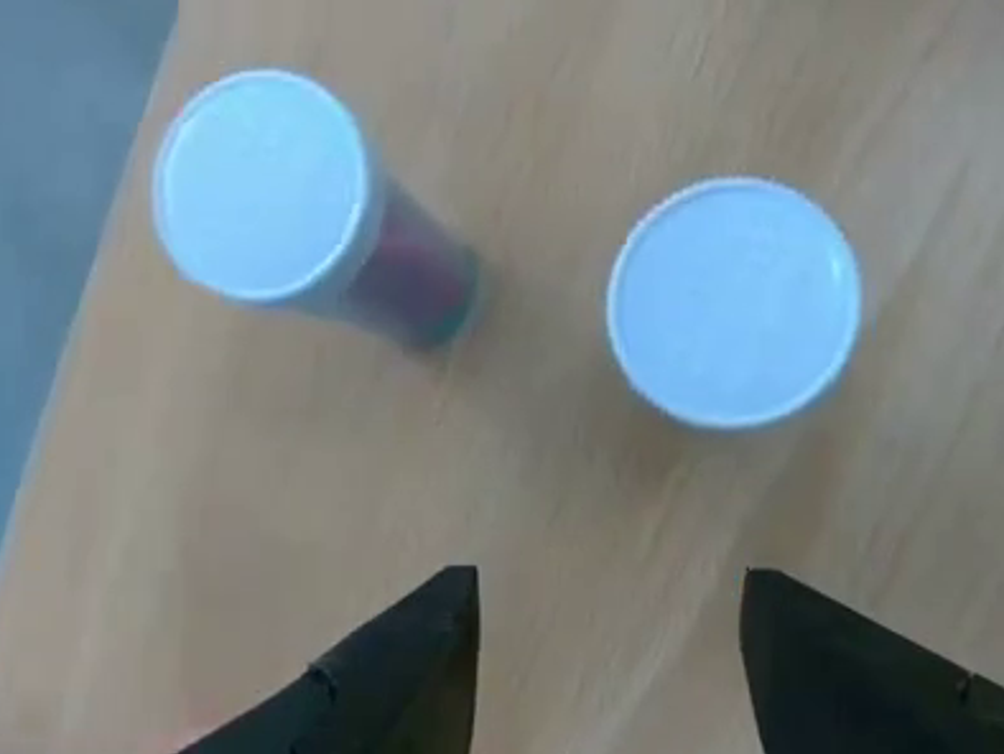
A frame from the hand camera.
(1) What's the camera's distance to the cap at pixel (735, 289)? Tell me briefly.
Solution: About 0.088 meters from the camera.
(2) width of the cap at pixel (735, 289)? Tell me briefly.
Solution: It's about 0.026 meters across.
